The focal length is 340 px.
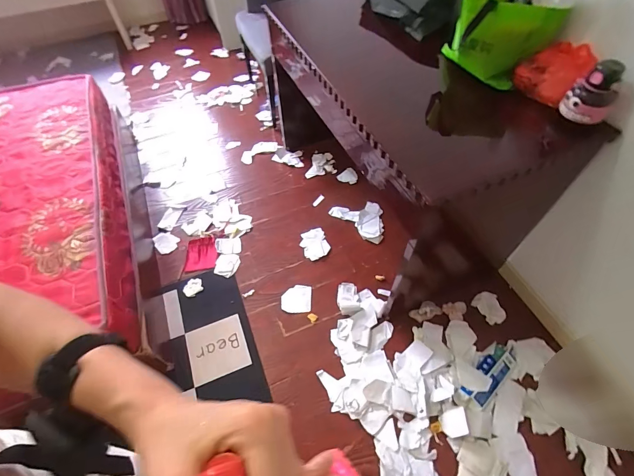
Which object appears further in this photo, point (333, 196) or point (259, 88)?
point (259, 88)

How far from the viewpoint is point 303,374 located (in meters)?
1.226

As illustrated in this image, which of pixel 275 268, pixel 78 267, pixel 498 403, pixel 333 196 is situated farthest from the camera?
pixel 333 196

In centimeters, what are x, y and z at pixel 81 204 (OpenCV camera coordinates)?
(-82.1, -11.5, 116.7)

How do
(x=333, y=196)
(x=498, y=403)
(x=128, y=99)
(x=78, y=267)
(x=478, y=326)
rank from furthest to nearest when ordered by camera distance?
(x=128, y=99)
(x=333, y=196)
(x=478, y=326)
(x=498, y=403)
(x=78, y=267)

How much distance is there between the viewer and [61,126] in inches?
54.14

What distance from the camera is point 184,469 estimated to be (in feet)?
0.569

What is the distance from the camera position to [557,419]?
3.616 feet

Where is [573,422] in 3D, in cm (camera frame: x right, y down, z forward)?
(83.6, 60.1, 109.1)

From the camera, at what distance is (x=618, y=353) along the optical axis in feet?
3.793

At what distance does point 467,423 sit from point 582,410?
39.6 cm

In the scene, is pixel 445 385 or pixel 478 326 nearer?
pixel 445 385

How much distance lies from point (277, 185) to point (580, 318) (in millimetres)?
1404

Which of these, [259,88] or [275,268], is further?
[259,88]

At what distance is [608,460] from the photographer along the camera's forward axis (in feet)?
3.381

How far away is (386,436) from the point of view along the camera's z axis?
108.9 cm

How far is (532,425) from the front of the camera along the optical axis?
43.10 inches

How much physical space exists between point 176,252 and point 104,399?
1368 millimetres

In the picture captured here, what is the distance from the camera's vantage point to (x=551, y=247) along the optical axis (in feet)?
4.116

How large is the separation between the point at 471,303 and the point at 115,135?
1.750 metres

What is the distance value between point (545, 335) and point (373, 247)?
72.3 cm

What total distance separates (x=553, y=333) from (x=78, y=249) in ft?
5.488

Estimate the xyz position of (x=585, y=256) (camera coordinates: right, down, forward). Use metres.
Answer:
(0.949, 0.064, 1.184)
